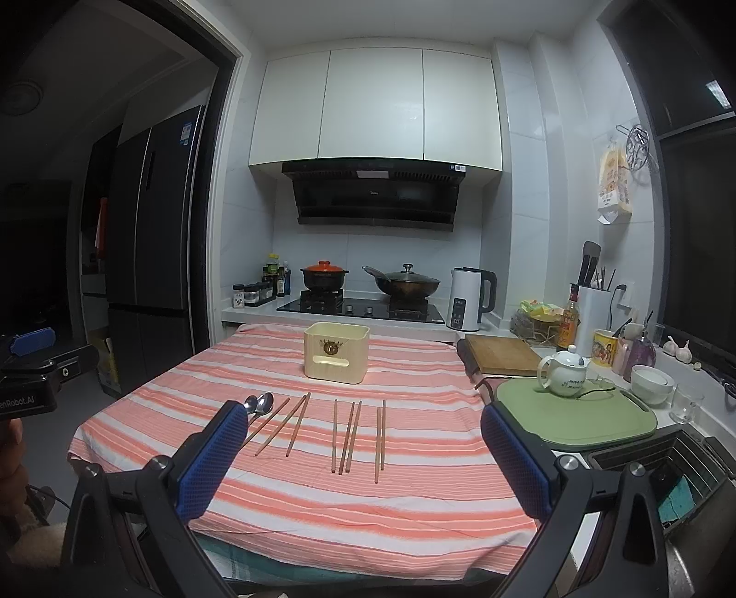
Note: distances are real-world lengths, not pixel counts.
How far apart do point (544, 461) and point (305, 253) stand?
1712 mm

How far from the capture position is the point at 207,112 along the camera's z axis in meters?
0.92

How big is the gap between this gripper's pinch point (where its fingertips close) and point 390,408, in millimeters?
513

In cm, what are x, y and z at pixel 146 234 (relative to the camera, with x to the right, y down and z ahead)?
(-113.8, -43.9, 111.6)

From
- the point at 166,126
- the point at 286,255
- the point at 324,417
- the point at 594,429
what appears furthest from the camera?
the point at 286,255

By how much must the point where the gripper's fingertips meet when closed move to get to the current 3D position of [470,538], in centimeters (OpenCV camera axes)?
(13.7, 24.6, 13.1)

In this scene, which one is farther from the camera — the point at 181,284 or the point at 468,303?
the point at 181,284

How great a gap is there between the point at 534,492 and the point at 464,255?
1.63 meters

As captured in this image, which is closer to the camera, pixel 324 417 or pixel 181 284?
pixel 324 417

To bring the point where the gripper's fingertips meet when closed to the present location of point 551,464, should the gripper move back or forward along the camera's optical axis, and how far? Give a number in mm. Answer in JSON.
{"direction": "back", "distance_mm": 64}

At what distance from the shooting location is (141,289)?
1188mm

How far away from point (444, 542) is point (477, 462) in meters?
0.18

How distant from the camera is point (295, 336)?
1055 millimetres

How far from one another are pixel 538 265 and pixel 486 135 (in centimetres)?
65.8

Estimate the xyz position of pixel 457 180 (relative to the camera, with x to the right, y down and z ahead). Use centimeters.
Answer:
(45.8, -66.5, 119.4)

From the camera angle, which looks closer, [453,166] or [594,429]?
[594,429]

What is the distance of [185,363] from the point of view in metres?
0.74

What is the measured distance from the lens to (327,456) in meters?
0.44

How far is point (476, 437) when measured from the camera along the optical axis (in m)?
0.48

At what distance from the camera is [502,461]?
3.47 inches

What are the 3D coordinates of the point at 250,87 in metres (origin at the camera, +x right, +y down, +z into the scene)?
(-0.586, -1.207, 1.020)

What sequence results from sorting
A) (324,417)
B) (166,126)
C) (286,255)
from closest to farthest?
1. (324,417)
2. (166,126)
3. (286,255)

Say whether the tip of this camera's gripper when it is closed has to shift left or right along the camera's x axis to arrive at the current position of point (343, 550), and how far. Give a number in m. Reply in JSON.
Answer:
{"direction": "left", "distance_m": 0.024}

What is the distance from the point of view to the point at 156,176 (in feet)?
3.41

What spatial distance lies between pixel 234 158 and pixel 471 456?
143.8 centimetres

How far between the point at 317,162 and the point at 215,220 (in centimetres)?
54.7

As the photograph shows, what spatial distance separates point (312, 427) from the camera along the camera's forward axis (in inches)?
20.56
